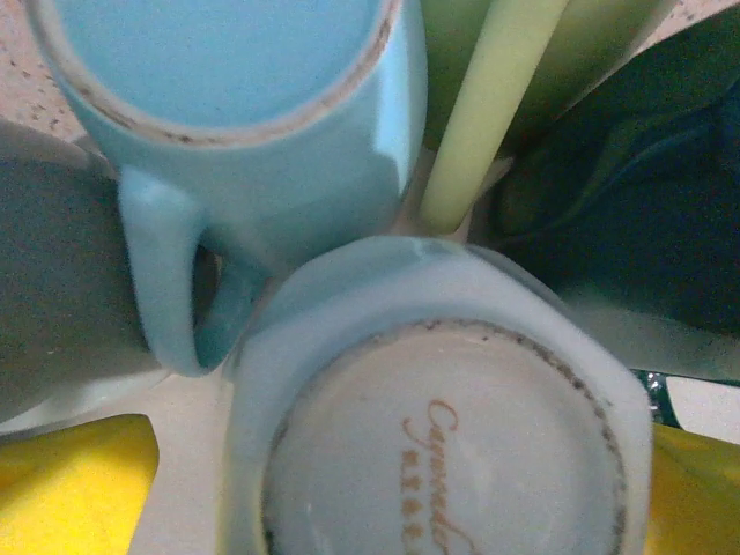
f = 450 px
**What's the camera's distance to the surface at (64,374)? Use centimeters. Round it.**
About 10 cm.

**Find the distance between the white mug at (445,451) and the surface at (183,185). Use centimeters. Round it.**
About 6 cm.

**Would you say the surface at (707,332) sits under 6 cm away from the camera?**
Nope.

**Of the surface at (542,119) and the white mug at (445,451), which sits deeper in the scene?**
The surface at (542,119).

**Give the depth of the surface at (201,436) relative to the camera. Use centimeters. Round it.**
About 16 cm.

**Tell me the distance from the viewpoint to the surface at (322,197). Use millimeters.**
About 83 mm.

